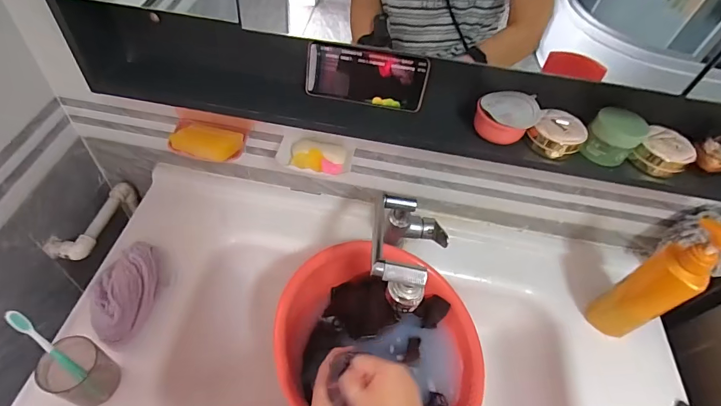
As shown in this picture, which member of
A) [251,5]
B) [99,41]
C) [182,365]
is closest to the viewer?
[99,41]

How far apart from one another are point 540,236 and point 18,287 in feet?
3.434

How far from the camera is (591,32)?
2.382 m

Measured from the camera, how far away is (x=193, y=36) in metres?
0.726

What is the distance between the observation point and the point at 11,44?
0.643 meters

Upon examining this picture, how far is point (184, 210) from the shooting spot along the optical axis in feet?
2.621

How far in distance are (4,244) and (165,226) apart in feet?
0.919

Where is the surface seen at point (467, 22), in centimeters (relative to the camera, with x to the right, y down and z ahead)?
(22.4, -38.2, 86.2)

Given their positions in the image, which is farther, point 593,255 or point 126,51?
point 593,255

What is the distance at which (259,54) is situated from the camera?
2.724 feet

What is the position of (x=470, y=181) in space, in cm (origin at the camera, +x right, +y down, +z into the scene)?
(20.2, -3.8, 74.5)

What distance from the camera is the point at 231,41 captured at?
2.572ft

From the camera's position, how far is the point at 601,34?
236.2 cm

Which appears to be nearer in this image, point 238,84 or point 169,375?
point 169,375

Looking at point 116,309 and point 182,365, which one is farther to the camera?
point 182,365

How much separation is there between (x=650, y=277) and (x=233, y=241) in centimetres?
70.5

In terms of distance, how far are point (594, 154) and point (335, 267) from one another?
0.440 meters

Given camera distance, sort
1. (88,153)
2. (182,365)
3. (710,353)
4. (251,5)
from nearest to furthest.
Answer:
(182,365), (710,353), (88,153), (251,5)

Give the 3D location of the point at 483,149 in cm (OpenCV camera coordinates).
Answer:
(18.1, -7.9, 59.8)

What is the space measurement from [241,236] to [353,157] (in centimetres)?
28.0

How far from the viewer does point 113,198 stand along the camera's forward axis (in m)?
0.889

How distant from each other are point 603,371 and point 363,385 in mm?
499

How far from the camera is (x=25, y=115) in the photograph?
693mm
